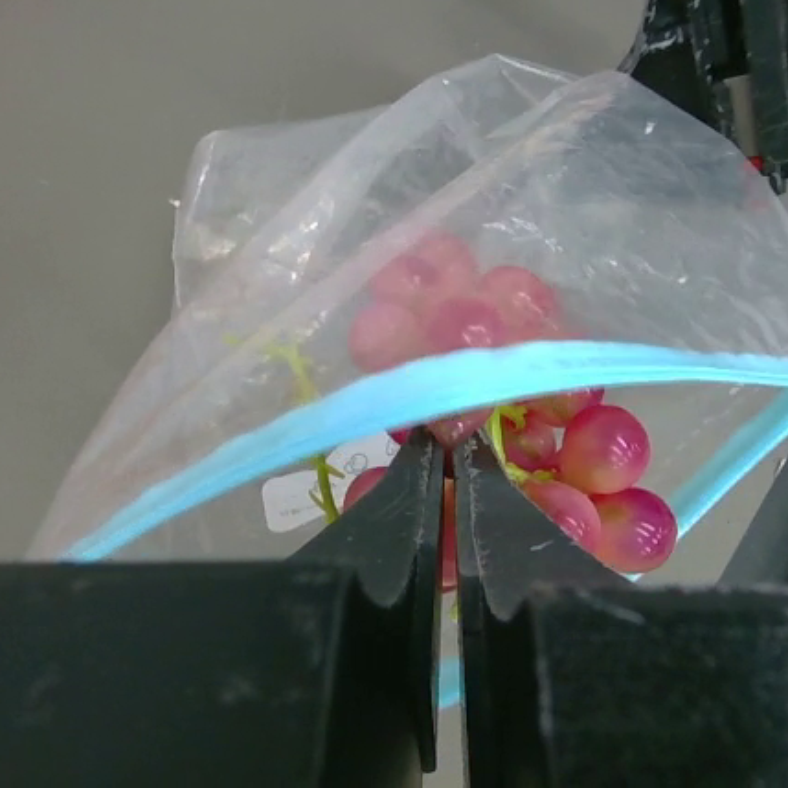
**Question:** If the blue zip strip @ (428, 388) were turned to face away from the red fruit @ (605, 439), which way would it face in the image, left or right?
A) left B) right
**Answer:** A

**Question:** A tight bounding box around the red fruit @ (605, 439) must grow to also include the blue zip strip. Which side edge has to be pushed outward, the left or right one?
A) right B) left
**Answer:** B

